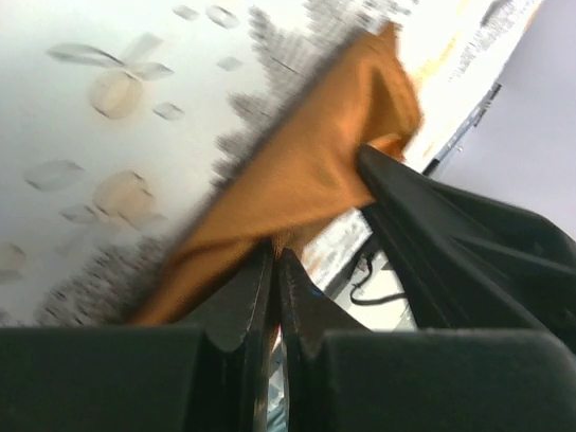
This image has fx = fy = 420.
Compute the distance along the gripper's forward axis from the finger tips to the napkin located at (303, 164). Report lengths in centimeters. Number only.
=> 0.6
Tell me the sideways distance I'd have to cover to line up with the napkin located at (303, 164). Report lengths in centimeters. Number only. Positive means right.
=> 0.9
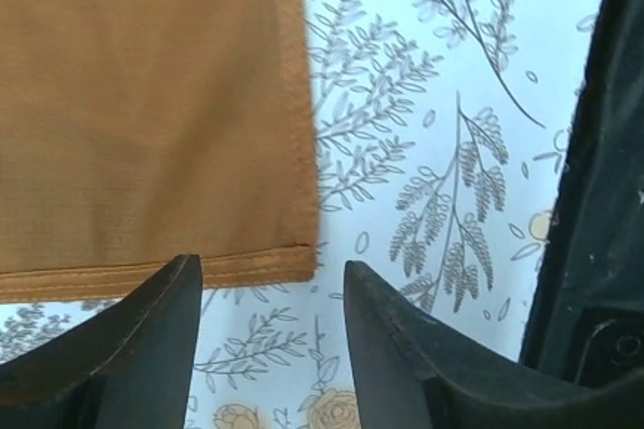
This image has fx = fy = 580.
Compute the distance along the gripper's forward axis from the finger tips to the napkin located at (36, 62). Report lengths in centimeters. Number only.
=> 7.1
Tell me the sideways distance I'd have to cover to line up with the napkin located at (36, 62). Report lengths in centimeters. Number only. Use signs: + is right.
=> -7.6
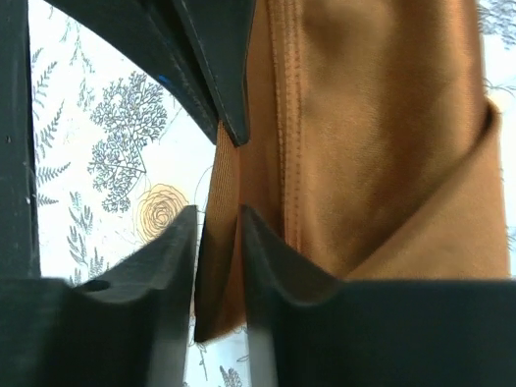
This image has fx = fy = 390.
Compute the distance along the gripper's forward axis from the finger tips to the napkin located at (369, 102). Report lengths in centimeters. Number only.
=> 4.4
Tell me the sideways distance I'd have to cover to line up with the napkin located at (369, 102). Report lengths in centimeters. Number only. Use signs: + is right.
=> 6.3
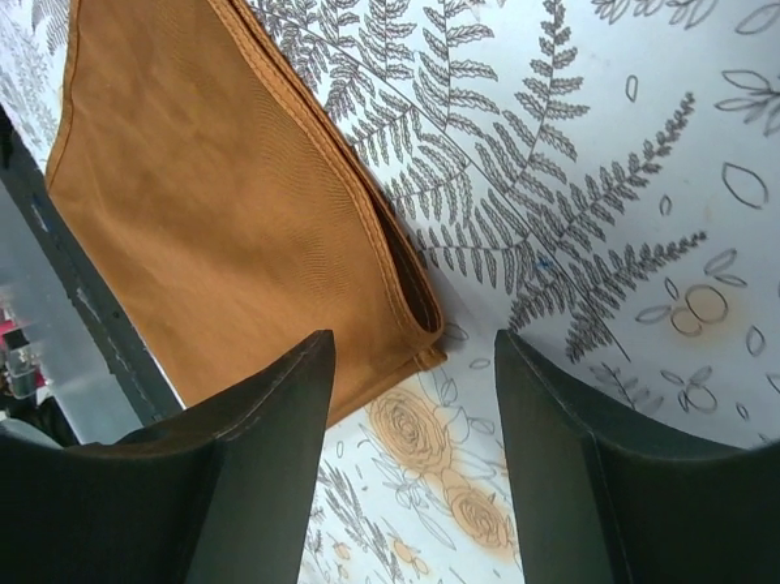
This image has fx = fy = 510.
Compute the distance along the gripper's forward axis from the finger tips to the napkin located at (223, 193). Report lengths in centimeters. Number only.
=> 9.1
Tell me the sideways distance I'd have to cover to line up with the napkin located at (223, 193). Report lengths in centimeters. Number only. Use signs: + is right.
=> -8.4
